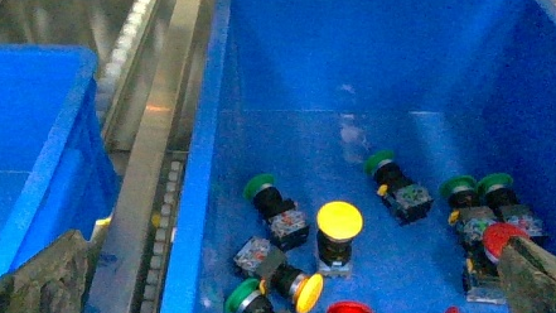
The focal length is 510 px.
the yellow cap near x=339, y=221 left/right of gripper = right
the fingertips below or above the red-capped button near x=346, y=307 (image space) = above
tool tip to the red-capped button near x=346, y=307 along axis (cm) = 22
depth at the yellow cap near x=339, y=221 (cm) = 47
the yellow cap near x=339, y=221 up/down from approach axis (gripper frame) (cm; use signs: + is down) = 24
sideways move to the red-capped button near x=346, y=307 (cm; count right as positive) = 8
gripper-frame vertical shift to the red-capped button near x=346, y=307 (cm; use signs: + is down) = 27
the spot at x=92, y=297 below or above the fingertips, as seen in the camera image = below
